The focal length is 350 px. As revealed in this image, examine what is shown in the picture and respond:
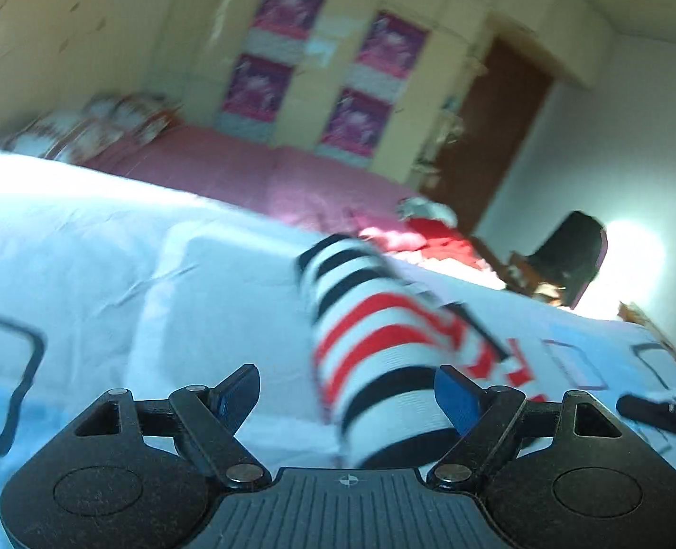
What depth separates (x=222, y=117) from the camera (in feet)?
7.304

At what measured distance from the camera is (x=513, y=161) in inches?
126.63

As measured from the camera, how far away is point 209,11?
1.760 m

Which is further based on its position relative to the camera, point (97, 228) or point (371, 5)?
point (371, 5)

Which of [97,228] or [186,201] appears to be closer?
[97,228]

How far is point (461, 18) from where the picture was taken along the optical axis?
1.984 meters

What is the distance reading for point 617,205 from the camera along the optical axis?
6.849 ft

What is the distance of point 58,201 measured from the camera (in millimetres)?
294

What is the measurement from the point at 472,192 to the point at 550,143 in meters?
0.986

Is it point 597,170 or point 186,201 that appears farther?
point 597,170

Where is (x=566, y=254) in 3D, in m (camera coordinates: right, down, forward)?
(1.763, -0.168, 2.344)

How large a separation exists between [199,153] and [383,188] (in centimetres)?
94.9

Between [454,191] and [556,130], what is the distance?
1249 mm

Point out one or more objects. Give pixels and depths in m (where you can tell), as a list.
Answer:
- small striped garment (378,337)
- pale blue bed sheet (112,252): 0.272 m
- pink blanket (264,176): 1.453 m

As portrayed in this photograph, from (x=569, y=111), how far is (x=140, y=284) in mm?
3666

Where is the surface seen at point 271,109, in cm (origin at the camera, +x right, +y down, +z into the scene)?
(-47.2, -114.8, 225.9)

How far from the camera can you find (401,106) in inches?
93.70

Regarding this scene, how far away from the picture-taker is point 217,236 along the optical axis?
36.6 centimetres
